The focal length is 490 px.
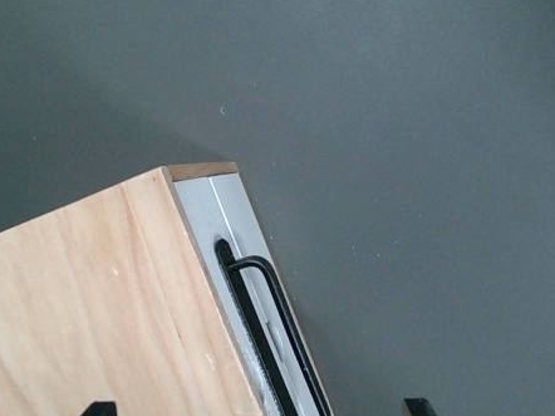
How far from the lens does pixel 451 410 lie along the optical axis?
1.753 feet

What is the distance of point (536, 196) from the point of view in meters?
0.497

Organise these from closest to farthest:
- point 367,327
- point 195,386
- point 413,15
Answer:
point 195,386 < point 413,15 < point 367,327

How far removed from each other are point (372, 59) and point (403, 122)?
72mm

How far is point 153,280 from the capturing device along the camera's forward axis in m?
0.345

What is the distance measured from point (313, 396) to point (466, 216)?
0.836 ft

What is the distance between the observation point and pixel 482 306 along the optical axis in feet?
1.696

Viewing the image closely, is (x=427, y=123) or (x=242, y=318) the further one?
(x=427, y=123)

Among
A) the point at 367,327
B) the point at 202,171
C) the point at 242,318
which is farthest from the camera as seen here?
the point at 367,327

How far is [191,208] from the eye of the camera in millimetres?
362

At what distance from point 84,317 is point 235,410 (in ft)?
0.428

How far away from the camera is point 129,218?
1.126 feet

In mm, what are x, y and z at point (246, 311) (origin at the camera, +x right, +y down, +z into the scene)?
(-24, 81, 380)

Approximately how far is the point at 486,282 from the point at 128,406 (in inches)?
14.92

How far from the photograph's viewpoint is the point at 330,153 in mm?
527

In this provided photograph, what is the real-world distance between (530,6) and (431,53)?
0.102 metres

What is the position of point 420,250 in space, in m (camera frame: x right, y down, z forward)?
(0.155, 0.047, 0.522)

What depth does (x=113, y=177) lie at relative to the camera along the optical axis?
569 mm

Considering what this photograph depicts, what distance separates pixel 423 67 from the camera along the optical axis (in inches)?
19.79

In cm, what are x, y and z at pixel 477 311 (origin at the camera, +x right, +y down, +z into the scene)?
(22.0, 11.3, 51.8)

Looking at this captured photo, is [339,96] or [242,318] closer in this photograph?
[242,318]

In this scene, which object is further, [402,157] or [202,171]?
[402,157]

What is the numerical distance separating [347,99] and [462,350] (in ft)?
0.991
